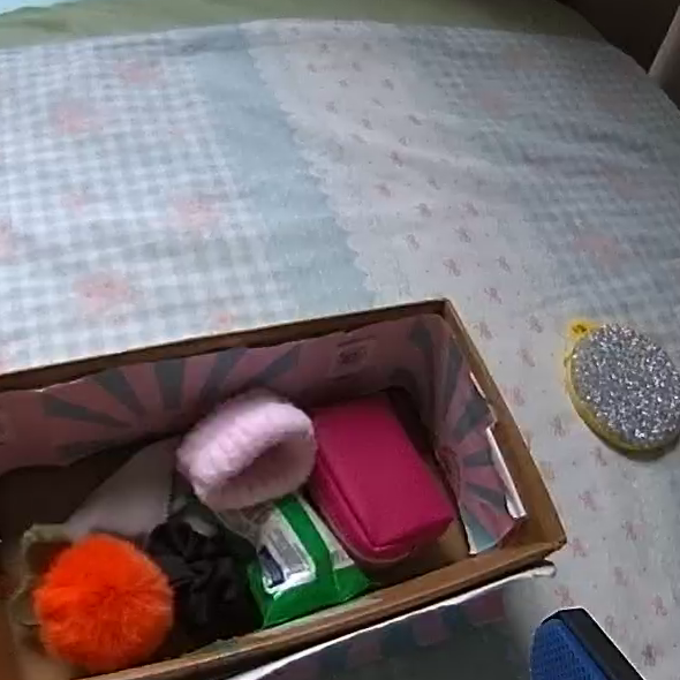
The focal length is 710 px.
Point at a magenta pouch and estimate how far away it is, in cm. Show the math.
Location: (375, 482)
Edge pixels: (327, 405), (418, 558)
Apparent span = √((418 − 327)² + (558 − 405)²) = 178 px
Real span ≈ 10.9 cm
Distance = focal length × real span ÷ apparent span = 710 × 10.9 ÷ 178 = 43.5 cm
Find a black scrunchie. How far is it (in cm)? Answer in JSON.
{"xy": [203, 579], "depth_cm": 37.9}
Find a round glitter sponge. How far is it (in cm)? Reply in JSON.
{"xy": [628, 388], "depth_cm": 49.0}
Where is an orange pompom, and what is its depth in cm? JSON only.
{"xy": [104, 601], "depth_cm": 34.3}
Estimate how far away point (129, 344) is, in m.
0.498
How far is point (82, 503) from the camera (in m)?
0.430
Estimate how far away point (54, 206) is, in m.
0.554
